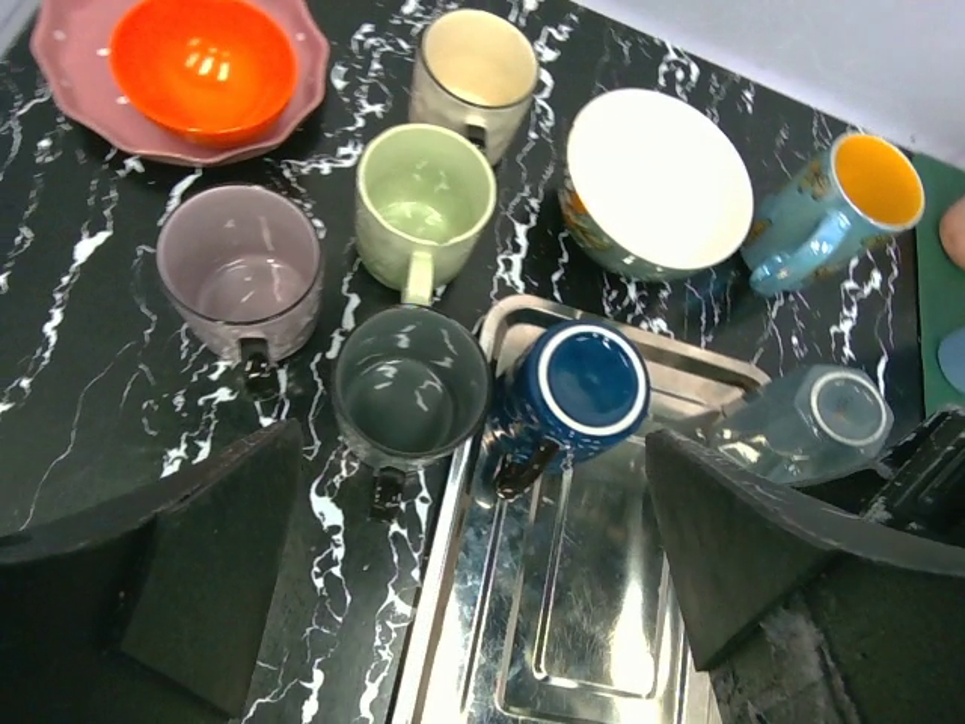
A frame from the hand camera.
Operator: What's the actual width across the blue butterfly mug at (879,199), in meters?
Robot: 0.079m.
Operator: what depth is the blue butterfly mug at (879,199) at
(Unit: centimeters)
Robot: 46.1cm.
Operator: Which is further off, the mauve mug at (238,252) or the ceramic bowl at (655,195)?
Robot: The ceramic bowl.
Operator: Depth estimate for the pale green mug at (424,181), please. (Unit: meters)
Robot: 0.407m.
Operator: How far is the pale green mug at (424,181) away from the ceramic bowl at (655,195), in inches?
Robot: 7.6in.
